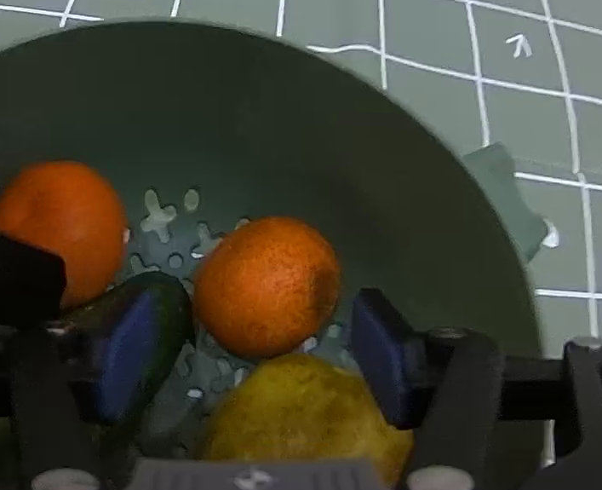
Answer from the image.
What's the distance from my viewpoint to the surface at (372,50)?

0.272 meters.

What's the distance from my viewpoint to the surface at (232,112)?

0.188 meters.

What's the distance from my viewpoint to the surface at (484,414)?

0.075 meters.

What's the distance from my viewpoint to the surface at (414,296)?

0.186 meters.

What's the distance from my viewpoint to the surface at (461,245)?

0.171 meters.

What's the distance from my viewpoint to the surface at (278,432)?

0.158 meters.

